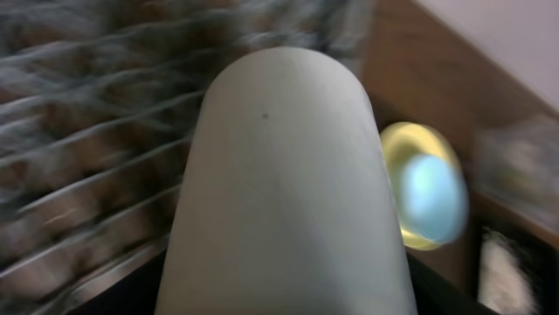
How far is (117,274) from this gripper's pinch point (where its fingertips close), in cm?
22.1

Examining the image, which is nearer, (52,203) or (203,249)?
(203,249)

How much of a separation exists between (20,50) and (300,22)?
285mm

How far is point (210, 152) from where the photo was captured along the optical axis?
0.08m

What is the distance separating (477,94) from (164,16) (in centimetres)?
57.2

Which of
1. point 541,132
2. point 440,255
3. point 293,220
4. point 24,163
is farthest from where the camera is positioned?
point 541,132

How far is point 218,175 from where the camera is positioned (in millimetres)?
70

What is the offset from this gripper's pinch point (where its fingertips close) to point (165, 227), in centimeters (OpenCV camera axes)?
(-11.0, 3.3, 17.5)

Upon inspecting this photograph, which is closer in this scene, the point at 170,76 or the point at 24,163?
the point at 24,163

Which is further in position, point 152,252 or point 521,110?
point 521,110

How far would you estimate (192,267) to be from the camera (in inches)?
2.38

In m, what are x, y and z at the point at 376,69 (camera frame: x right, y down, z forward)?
(0.145, -0.136, 0.437)

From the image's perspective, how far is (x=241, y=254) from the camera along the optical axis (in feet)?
0.19

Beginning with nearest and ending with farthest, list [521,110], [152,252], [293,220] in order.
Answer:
[293,220]
[152,252]
[521,110]

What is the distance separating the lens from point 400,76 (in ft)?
1.51

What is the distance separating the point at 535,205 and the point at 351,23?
52.6 cm

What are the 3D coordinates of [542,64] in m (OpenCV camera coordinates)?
(0.565, -0.202, 0.609)

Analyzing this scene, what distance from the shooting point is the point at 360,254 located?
6.1cm

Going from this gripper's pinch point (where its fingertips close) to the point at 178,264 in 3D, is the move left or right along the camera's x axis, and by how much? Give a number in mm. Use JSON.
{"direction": "left", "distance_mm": 22}

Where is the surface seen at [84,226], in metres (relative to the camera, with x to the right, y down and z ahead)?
(-0.169, 0.058, 0.241)

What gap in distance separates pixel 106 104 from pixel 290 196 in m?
0.26

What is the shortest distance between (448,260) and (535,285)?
26.4cm

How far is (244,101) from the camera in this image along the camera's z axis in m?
0.08

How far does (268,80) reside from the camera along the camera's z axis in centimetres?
8.5

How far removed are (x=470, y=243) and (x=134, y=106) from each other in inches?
21.26

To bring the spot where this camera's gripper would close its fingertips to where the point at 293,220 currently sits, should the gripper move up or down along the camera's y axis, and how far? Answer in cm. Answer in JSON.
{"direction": "up", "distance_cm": 2.0}

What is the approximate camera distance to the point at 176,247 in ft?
0.22
